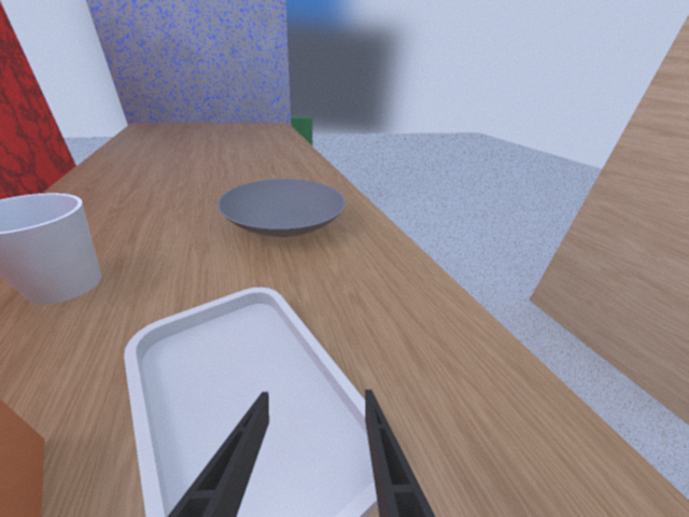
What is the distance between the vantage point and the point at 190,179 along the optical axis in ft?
1.913

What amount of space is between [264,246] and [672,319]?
1342 millimetres

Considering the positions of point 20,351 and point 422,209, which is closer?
point 20,351

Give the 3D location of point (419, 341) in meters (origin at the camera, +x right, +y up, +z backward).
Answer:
(0.070, -0.078, -0.269)

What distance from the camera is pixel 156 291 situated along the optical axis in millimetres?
305

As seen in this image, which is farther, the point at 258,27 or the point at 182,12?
the point at 258,27

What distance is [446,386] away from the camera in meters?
0.233

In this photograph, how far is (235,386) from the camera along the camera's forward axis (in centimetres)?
21.9

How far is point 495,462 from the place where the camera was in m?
0.189

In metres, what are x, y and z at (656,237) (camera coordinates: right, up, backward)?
(1.044, 0.070, -0.961)

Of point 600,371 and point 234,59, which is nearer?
point 234,59

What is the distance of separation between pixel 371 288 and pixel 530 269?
1707 mm

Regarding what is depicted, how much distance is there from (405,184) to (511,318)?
176.2cm

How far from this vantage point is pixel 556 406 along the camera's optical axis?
8.82 inches

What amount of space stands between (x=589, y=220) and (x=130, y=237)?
57.97 inches

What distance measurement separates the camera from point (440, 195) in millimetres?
2590

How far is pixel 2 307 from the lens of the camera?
10.81 inches
